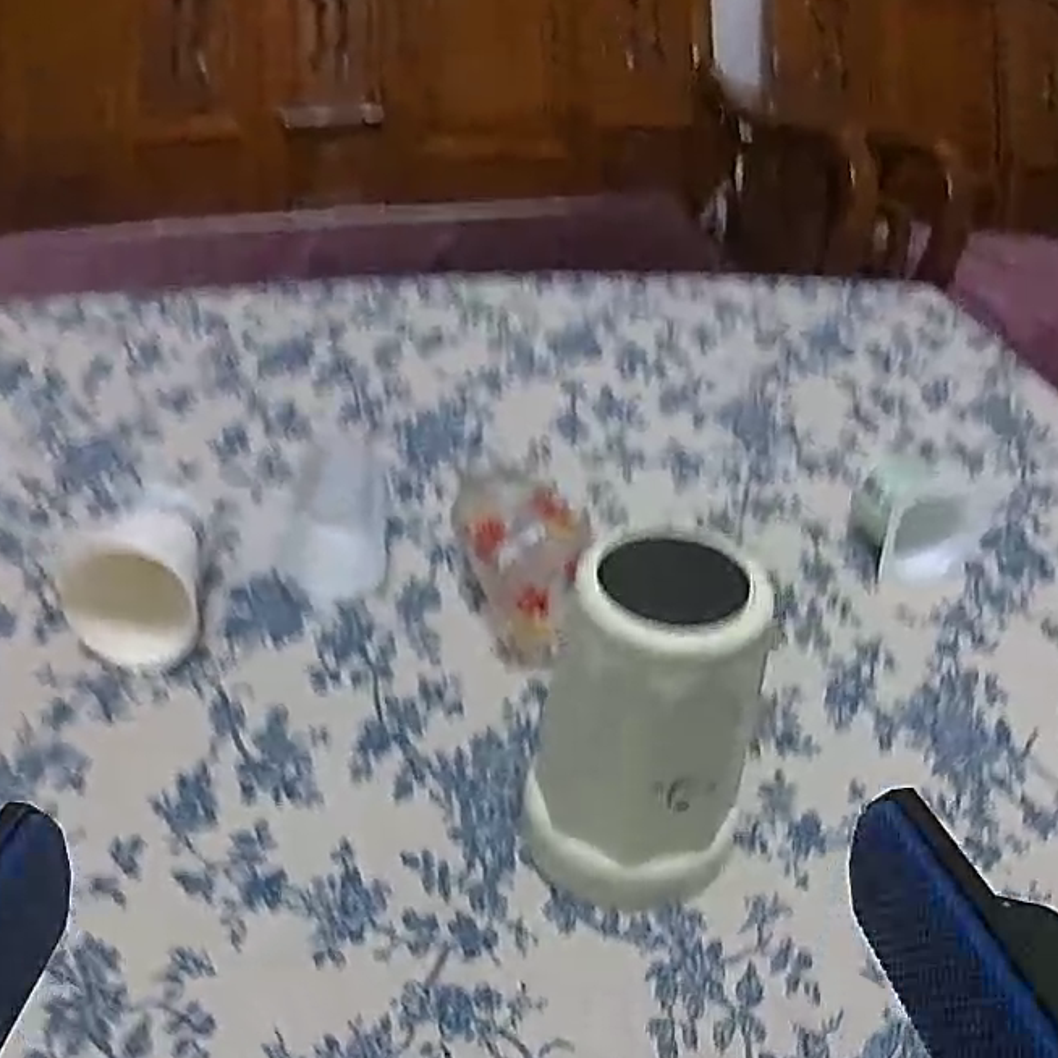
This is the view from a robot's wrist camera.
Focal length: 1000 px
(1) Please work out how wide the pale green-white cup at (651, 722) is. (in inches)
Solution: approx. 3.0 in
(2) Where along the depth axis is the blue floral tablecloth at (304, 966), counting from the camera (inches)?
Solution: approx. 13.8 in
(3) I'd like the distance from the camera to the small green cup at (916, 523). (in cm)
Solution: approx. 53.5 cm
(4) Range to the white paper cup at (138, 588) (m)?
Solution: approx. 0.466 m
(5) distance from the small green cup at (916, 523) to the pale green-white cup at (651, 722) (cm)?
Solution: approx. 30.0 cm
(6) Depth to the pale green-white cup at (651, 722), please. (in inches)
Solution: approx. 12.6 in
